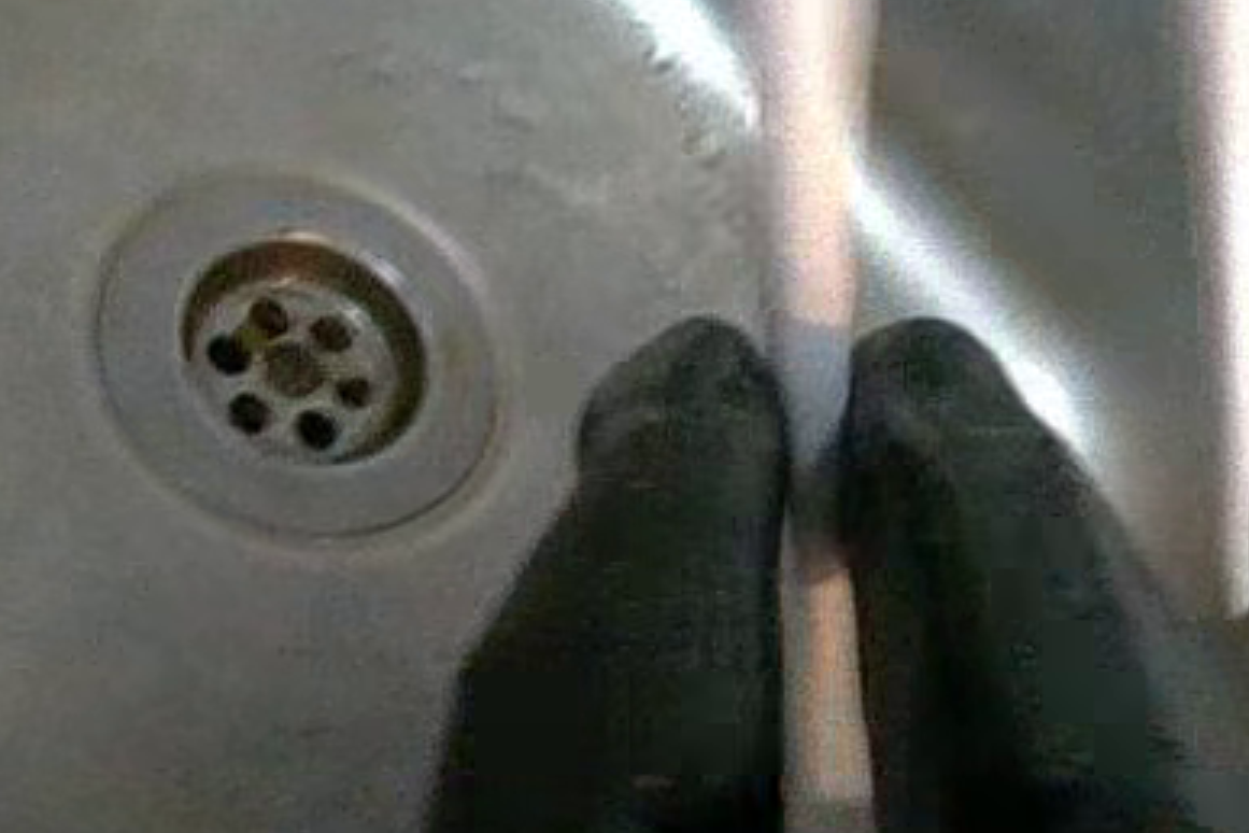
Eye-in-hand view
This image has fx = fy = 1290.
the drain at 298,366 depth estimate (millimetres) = 268
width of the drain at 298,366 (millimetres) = 81
